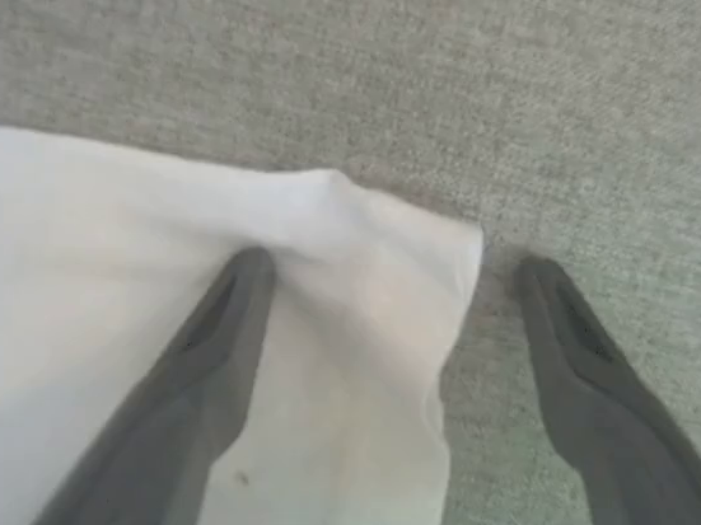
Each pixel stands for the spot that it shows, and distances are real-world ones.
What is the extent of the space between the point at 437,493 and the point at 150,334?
0.058 metres

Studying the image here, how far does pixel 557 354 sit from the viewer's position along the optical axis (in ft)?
0.285

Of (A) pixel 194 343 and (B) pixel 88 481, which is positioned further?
(A) pixel 194 343

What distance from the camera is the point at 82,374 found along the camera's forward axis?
0.372 feet

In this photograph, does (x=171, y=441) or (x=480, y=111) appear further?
(x=480, y=111)

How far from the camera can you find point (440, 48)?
102 mm

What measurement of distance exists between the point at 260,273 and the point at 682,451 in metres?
0.065

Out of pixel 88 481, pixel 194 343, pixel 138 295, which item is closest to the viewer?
pixel 88 481

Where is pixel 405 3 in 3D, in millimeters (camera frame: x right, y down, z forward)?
(9, -43, 101)

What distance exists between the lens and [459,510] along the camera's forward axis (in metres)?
0.117

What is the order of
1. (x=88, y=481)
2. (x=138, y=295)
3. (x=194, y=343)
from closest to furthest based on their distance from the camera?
(x=88, y=481), (x=194, y=343), (x=138, y=295)

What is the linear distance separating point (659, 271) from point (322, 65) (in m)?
0.069

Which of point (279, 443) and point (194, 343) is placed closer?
point (194, 343)

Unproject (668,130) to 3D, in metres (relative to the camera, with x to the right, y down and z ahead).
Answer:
(0.055, -0.023, 0.105)

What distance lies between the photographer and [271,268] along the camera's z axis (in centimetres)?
11.0

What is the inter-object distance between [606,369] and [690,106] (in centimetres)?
5.3

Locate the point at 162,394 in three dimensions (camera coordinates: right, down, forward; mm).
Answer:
(-24, 17, 81)

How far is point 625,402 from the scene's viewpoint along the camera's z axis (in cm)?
7.7

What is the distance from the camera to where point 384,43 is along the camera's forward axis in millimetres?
102

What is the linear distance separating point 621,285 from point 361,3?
0.067m

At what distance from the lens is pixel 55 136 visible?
10.5 centimetres

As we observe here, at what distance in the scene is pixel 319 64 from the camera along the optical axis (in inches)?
4.05

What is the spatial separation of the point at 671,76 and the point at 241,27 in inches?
2.91
